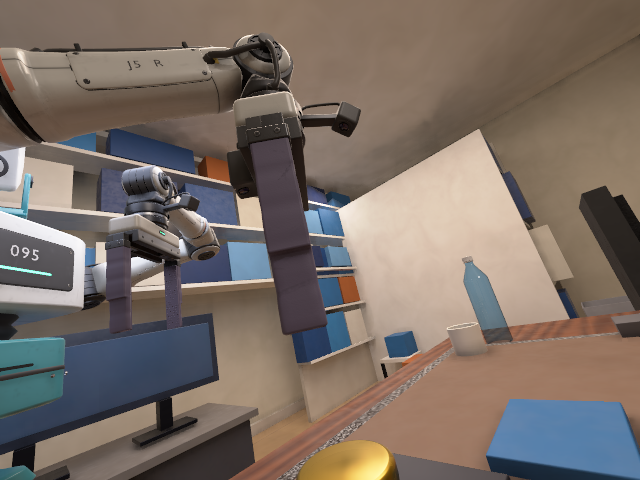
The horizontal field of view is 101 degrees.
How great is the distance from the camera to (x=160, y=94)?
0.745ft

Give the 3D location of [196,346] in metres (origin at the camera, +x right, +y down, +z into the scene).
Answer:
(-0.638, 0.551, 1.352)

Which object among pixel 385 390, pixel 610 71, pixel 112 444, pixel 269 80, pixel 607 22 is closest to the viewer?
pixel 269 80

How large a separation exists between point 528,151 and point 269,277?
3.622 metres

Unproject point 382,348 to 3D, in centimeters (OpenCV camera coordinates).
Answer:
(84.7, 147.0, 354.3)

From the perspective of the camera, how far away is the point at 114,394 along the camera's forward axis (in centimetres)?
107.7

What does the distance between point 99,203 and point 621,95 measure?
17.117 ft

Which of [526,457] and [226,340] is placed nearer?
[526,457]

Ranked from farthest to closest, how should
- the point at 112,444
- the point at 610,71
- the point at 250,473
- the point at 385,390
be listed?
the point at 610,71
the point at 112,444
the point at 385,390
the point at 250,473

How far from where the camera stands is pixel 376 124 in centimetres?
321.2

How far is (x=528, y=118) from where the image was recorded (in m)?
3.387

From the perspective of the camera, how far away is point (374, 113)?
3.021 meters

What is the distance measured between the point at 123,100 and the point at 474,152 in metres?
3.387

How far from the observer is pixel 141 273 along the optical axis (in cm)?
70.6

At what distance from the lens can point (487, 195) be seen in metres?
2.794

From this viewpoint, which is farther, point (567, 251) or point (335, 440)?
point (567, 251)

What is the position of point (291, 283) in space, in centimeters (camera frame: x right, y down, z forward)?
(-1.6, 2.4, 14.5)

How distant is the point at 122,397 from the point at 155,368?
0.479ft

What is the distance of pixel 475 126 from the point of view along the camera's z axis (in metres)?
3.734

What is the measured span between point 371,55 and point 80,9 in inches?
80.95

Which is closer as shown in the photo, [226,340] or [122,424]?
[122,424]

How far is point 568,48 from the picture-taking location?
2742mm

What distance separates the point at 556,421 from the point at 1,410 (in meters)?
0.777
